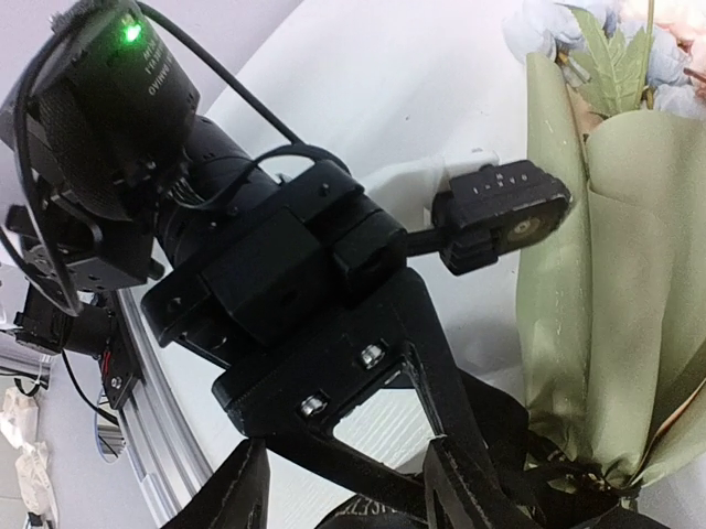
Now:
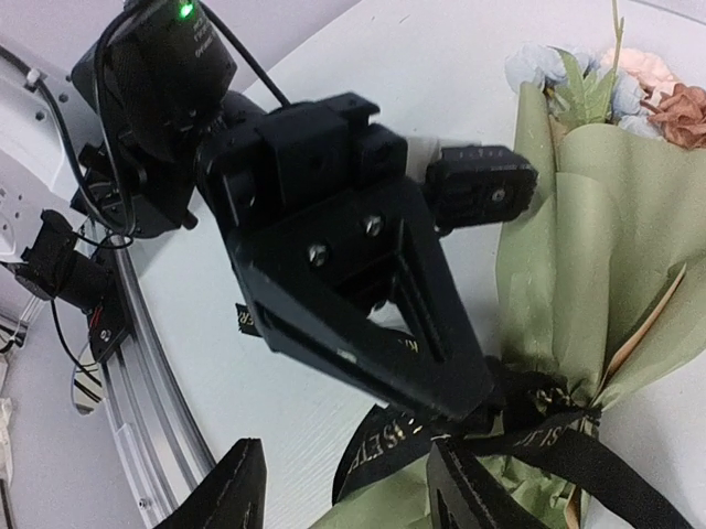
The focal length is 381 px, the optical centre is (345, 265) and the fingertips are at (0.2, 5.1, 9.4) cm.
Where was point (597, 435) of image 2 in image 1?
[636, 507]
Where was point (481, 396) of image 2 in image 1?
out of view
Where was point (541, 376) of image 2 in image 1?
[569, 465]
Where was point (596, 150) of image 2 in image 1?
[636, 150]
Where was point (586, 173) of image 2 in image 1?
[625, 186]
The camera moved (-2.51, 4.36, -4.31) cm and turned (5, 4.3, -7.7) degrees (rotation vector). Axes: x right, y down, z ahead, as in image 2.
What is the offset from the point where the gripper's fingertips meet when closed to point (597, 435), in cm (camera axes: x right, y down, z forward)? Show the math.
In image 1: (636, 507)
Lens distortion: too large to triangulate
Estimated depth ≈ 14.8 cm
Right of the camera ≈ 12.6 cm
Down from the camera ≈ 8.5 cm
Offset = (right, down, depth) - fingertips = (12.6, 8.5, 14.8) - (0.2, 5.1, 9.4) = (12.4, 3.4, 5.4) cm
Would closing now pinch that exact spot? no
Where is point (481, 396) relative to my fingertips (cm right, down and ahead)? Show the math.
In image 1: out of view, so can't triangulate
Estimated depth ≈ 9.8 cm
Right of the camera ≈ 3.8 cm
Down from the camera ≈ 3.7 cm
Offset = (right, down, depth) - fingertips = (3.8, 3.7, 9.8) - (0.2, 5.1, 9.4) = (3.6, -1.4, 0.4) cm
Would closing now pinch that exact spot? maybe
